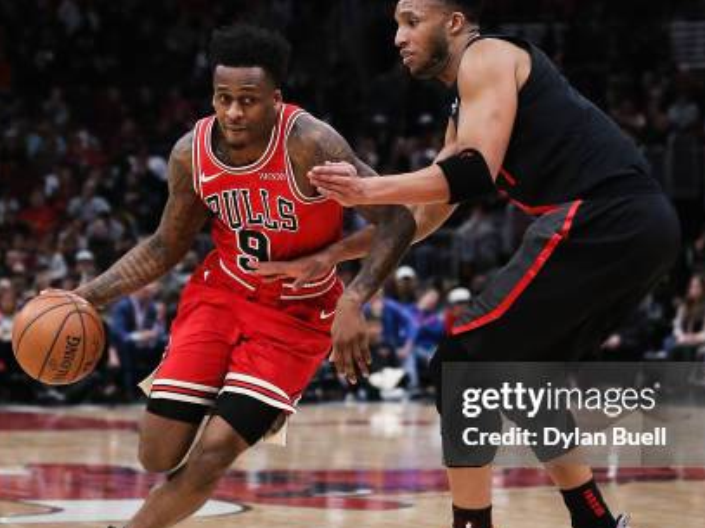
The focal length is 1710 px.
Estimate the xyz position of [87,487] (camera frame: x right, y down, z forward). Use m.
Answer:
(-1.45, 1.22, 9.33)

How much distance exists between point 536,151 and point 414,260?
16475 millimetres

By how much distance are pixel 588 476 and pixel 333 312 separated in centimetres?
105

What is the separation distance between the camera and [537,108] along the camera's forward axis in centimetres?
539

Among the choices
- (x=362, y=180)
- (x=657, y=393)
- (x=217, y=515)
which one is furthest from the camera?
(x=657, y=393)

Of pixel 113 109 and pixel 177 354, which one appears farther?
pixel 113 109

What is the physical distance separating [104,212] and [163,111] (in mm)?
4585

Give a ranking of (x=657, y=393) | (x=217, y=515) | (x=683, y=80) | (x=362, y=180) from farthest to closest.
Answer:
1. (x=683, y=80)
2. (x=657, y=393)
3. (x=217, y=515)
4. (x=362, y=180)

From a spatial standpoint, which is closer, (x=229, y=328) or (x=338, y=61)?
(x=229, y=328)

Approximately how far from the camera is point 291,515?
26.2 feet

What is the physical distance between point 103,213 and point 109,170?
2421 millimetres

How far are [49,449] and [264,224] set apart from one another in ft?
21.8

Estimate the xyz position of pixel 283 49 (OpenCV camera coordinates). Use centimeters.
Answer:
(-23, -73, 578)

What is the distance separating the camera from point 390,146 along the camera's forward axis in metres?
25.0

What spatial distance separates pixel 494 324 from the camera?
5.32 metres

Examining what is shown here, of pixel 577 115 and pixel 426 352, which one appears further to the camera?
pixel 426 352

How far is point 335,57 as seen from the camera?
28.4 m

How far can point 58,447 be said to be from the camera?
1224cm

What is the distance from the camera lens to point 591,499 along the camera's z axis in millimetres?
5778

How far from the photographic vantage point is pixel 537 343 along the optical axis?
17.6 ft

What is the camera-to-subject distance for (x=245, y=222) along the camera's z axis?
230 inches

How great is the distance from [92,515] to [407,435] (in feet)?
19.3

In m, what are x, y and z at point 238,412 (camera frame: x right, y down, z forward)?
(-0.38, 0.49, 5.64)
